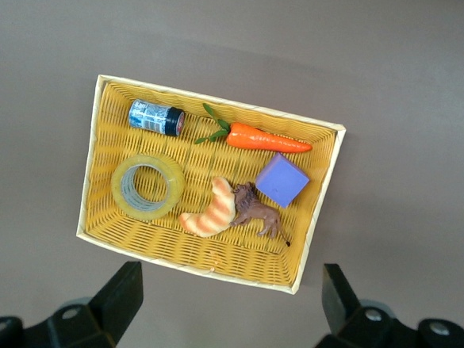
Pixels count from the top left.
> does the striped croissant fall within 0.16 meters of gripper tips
no
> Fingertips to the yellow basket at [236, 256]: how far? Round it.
0.40 meters
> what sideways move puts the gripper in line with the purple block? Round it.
right 0.05 meters
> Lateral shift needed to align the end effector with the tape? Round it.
left 0.19 meters
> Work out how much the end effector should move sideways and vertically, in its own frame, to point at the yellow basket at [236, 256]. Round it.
left 0.02 meters, down 0.16 meters
